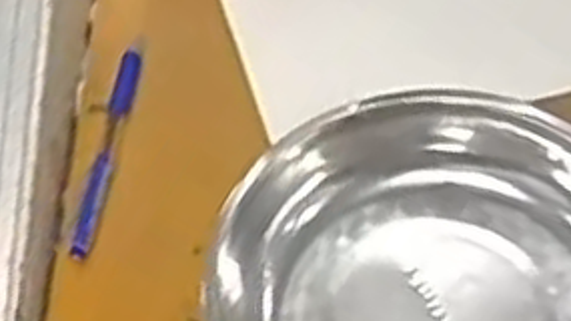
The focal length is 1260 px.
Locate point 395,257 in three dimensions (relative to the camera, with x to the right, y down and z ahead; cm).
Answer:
(5.2, 4.5, 58.7)

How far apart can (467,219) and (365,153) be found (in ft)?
0.20

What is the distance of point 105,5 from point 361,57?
14.1 cm

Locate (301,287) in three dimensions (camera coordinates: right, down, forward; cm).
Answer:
(0.7, 5.9, 58.0)

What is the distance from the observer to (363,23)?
65.8 cm

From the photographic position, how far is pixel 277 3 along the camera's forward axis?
667mm

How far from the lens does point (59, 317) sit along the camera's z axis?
1.889ft

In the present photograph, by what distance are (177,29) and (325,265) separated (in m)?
0.16

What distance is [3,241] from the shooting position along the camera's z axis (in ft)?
1.86

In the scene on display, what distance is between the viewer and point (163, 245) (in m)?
0.60

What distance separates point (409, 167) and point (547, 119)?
6.9 cm

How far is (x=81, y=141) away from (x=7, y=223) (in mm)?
79

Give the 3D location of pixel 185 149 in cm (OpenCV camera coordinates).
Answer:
(-5.0, -0.5, 63.0)

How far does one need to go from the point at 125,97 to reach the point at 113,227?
0.251 ft

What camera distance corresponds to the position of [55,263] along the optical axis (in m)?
0.60

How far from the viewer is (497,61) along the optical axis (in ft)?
2.17

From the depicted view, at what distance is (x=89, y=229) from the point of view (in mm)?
599

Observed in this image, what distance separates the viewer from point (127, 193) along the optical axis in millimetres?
612
